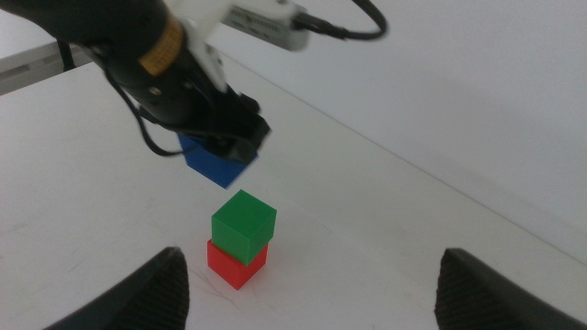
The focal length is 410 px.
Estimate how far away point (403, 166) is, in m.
0.68
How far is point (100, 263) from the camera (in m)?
0.49
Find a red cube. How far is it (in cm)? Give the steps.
Position in the image: (237, 273)
Endpoints: (208, 263), (259, 267)
Span in the image = √((259 − 208)² + (267 − 263)²) = 51 px
Physical span ≈ 6.1 cm
Distance = focal length × physical span / span in the image = 410 × 6.1 / 51 = 49.0 cm
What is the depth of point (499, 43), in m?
0.52
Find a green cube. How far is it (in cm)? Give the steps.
Position in the image: (243, 220)
Endpoints: (224, 252), (260, 200)
Span in the image = √((260 − 224)² + (252 − 200)²) = 63 px
Physical span ≈ 7.0 cm
Distance = focal length × physical span / span in the image = 410 × 7.0 / 63 = 45.6 cm
